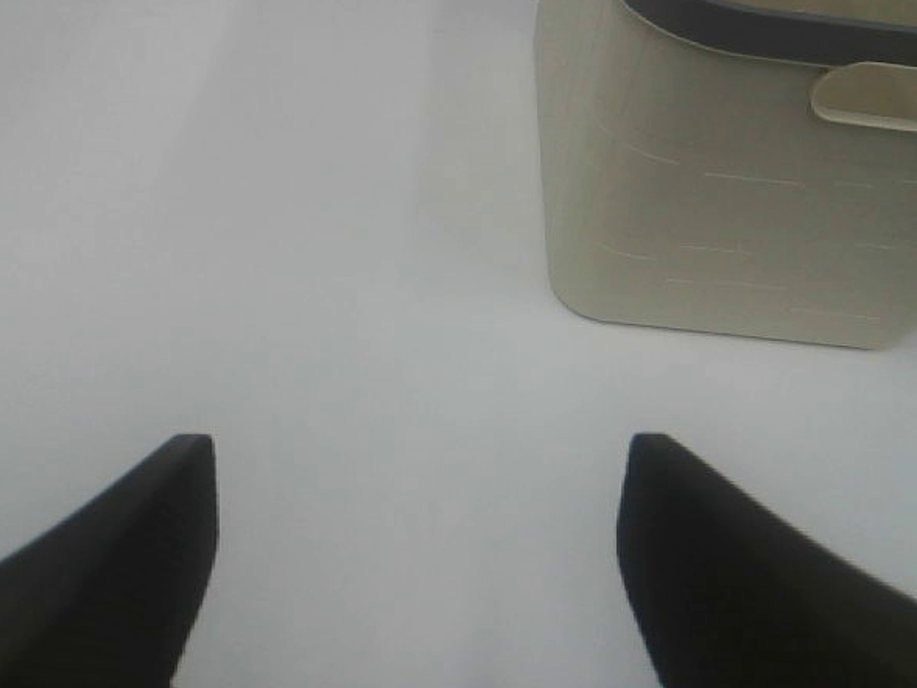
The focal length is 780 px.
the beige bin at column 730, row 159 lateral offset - right 14.4 centimetres
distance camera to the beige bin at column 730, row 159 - 35.1 centimetres
